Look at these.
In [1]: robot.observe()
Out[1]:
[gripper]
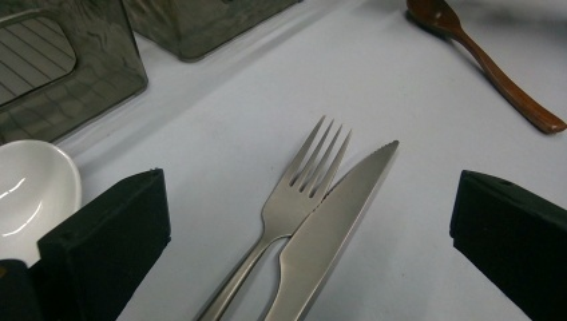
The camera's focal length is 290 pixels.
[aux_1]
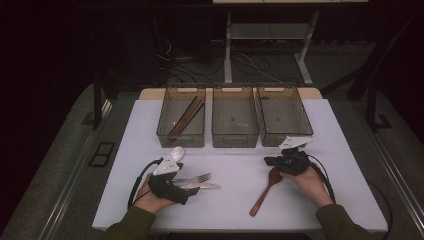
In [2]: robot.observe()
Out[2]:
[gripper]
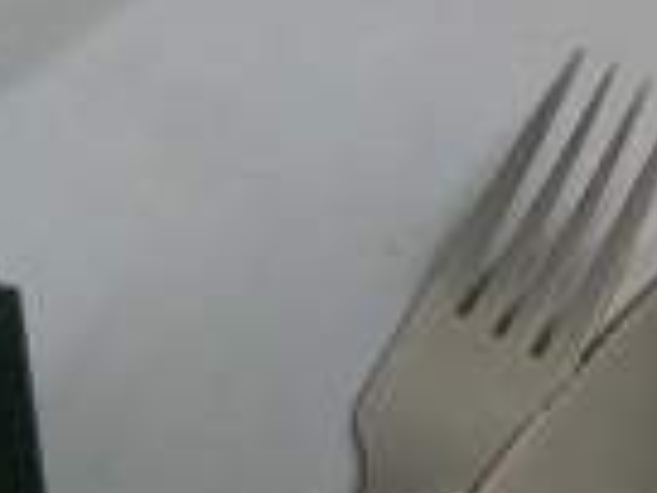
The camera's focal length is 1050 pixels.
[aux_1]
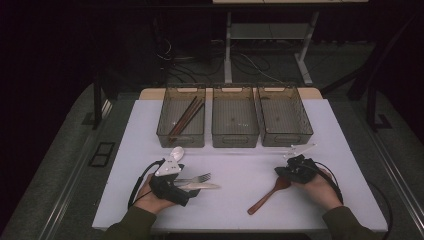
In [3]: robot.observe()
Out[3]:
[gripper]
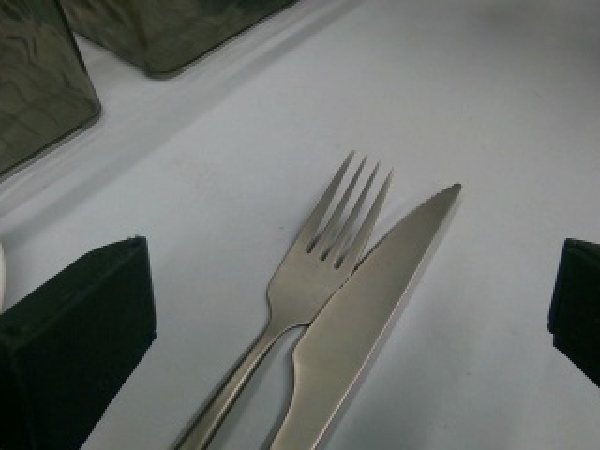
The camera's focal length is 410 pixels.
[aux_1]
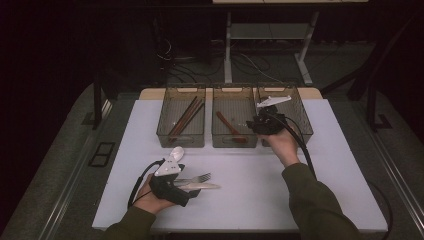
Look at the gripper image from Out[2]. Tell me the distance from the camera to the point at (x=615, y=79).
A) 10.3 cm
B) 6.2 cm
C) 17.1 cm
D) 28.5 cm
C)
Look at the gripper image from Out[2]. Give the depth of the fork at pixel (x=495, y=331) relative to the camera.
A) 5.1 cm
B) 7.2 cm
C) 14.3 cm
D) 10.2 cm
C)
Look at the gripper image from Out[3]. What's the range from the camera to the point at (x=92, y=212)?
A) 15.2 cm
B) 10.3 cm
A)
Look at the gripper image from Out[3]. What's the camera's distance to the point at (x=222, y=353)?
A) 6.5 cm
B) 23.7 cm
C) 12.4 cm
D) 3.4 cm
C)
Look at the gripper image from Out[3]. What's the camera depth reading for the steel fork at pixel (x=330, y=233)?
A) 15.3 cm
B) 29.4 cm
A)
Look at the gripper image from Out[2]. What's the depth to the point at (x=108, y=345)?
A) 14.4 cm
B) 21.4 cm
A)
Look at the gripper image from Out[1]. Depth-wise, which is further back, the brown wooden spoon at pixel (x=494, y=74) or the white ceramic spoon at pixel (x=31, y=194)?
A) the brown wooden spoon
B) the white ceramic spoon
A)
